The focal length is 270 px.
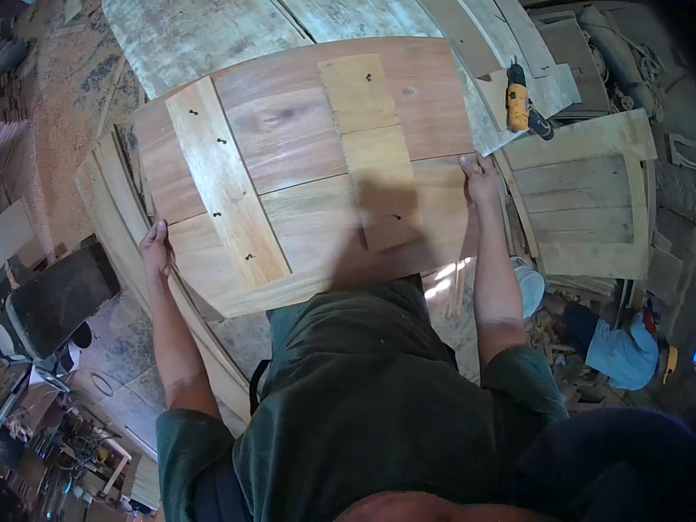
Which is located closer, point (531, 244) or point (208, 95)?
point (208, 95)

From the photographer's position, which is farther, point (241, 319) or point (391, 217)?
point (241, 319)

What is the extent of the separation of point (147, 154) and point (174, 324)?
0.376 meters

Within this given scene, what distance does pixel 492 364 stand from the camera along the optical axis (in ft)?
1.078

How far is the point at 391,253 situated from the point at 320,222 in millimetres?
169

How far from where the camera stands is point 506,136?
1.784 ft

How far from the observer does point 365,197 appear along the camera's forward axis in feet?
1.725

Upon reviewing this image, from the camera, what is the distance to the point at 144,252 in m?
0.436

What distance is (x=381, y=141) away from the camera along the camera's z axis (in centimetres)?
48.7

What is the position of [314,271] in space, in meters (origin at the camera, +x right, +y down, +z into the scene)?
(-0.073, 0.023, 0.575)

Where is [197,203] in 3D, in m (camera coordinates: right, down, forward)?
(-0.303, -0.117, 0.471)

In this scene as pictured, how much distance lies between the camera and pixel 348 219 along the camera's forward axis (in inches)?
21.30

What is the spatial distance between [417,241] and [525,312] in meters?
1.307

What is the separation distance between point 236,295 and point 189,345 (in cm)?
17.7

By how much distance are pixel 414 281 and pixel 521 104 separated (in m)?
0.532

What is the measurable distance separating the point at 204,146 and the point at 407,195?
0.421m

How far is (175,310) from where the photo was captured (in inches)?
17.23

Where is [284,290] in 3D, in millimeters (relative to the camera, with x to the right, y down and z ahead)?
(-138, 66, 574)

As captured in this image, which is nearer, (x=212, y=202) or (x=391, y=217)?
(x=212, y=202)

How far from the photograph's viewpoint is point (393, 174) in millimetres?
511

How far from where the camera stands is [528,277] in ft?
4.431
